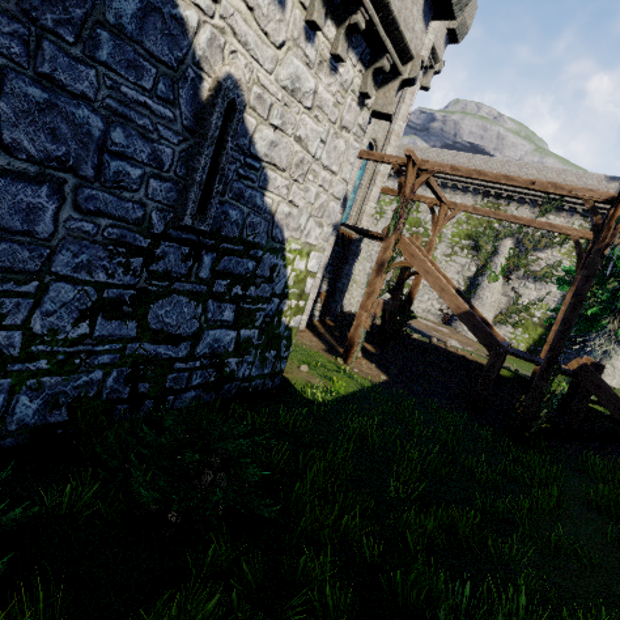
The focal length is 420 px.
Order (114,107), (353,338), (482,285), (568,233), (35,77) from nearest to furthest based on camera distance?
(35,77) → (114,107) → (353,338) → (568,233) → (482,285)

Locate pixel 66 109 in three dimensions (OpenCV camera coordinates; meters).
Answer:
(-2.66, -2.18, 4.36)

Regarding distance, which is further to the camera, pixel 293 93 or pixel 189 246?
pixel 293 93

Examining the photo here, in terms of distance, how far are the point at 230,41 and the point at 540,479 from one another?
11100 mm

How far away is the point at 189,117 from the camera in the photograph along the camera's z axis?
18.8ft

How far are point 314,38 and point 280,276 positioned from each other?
14.7ft

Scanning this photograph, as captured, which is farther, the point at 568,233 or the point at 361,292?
the point at 361,292

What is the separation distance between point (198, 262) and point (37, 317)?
263 cm

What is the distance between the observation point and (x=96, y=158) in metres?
4.82

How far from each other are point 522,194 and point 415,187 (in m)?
28.6

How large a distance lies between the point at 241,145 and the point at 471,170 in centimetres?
1027

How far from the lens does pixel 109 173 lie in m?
5.02

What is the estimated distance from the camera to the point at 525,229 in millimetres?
39043

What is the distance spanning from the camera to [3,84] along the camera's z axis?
12.5 ft

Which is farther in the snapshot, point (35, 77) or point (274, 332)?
point (274, 332)

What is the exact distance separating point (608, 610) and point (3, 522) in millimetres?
6948

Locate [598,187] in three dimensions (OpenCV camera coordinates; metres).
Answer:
(23.55, -10.06, 36.31)

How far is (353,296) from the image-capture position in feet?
97.0

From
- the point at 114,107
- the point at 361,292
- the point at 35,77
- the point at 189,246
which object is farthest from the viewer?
the point at 361,292

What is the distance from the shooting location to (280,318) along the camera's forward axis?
9848 millimetres

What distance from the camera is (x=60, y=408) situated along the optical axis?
5.59m

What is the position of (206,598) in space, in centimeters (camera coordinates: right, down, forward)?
(-95, 261, 373)

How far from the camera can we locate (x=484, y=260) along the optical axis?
4026 centimetres
